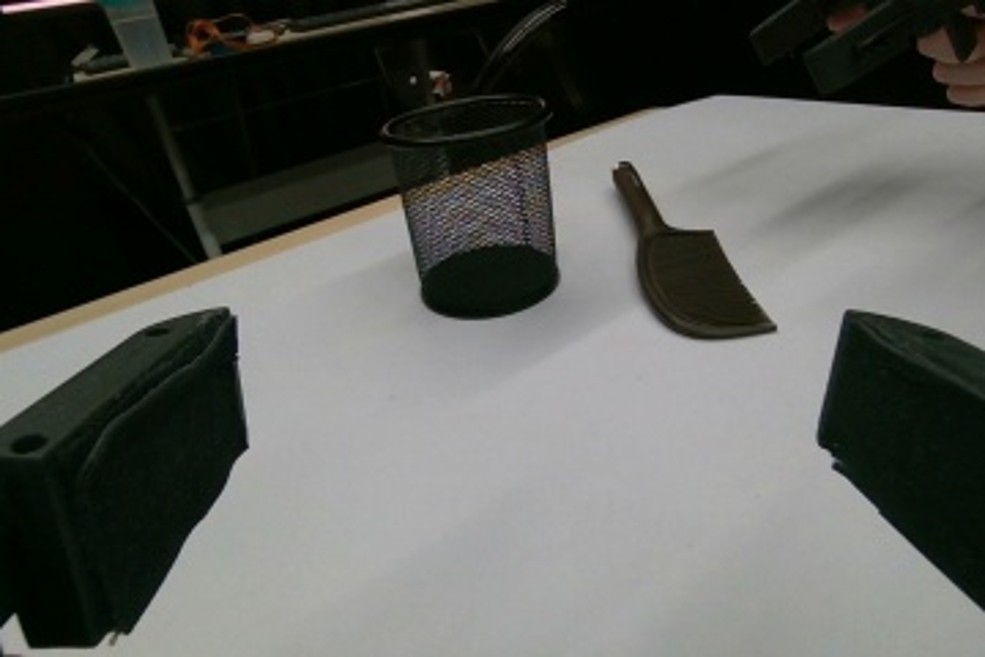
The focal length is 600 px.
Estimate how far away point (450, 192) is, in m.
0.296
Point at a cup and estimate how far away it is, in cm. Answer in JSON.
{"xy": [477, 206], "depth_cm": 29.8}
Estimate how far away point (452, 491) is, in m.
0.221
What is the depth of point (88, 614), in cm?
6.2
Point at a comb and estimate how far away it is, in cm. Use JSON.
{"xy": [688, 266], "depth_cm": 33.0}
